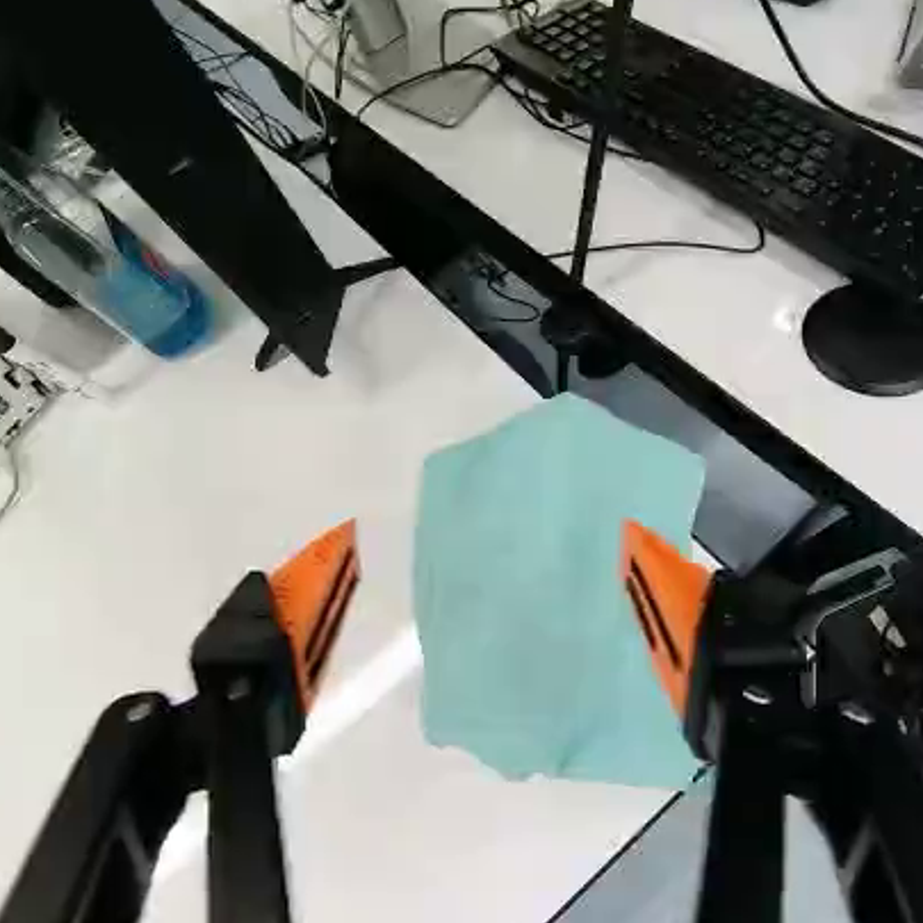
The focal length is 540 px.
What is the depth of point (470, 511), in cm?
36.8
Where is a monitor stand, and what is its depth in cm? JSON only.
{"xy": [878, 342], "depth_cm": 36.9}
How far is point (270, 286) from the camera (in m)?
0.337
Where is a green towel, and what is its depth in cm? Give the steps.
Pixel: (538, 666)
Opposite edges: (553, 775), (562, 397)
Size in the image = √((562 - 553)² + (775 - 397)²) = 378 px
Actual size ≈ 23.3 cm
Depth = focal length × actual size / size in the image = 540 × 23.3 / 378 = 33.3 cm
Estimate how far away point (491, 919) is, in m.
0.299
